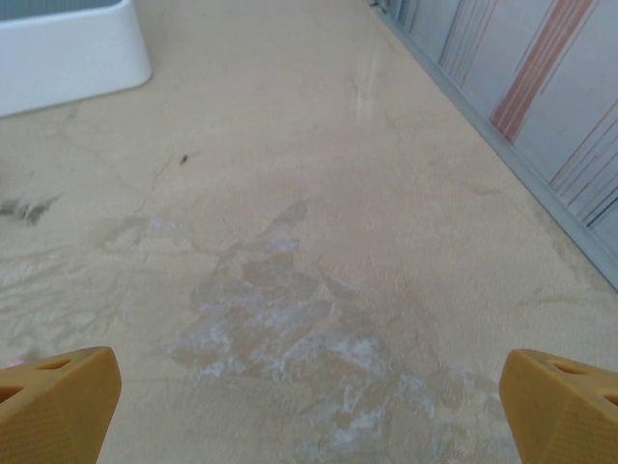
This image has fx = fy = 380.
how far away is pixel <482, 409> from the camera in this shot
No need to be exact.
7 inches

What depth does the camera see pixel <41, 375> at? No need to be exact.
3 inches

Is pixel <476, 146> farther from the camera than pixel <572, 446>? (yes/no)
yes

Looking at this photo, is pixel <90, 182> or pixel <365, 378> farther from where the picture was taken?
pixel <90, 182>

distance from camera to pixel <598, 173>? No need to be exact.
11 inches

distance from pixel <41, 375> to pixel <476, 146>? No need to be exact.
11 inches

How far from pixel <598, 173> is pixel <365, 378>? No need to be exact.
10 inches

